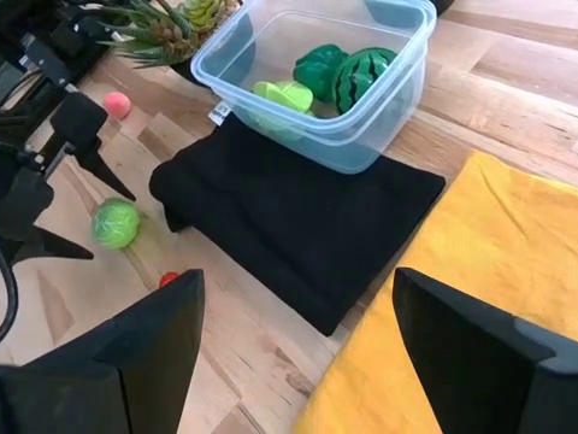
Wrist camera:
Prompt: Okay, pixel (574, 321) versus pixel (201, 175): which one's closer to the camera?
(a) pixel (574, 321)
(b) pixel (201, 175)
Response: a

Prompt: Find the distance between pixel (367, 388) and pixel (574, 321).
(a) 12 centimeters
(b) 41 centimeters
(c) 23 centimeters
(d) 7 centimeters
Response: a

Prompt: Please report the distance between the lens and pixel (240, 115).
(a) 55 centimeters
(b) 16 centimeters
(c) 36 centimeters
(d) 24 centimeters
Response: c

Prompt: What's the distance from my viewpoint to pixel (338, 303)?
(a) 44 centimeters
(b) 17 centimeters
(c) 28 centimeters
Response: c

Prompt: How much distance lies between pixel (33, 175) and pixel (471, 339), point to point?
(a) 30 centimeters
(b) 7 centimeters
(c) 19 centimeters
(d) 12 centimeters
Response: a

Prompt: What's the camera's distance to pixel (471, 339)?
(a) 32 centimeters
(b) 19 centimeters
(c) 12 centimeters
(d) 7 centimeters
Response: d

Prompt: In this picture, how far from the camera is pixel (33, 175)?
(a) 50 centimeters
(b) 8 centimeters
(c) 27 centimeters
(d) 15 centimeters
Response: c

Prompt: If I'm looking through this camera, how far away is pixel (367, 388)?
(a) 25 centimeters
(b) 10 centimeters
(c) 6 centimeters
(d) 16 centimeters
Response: a

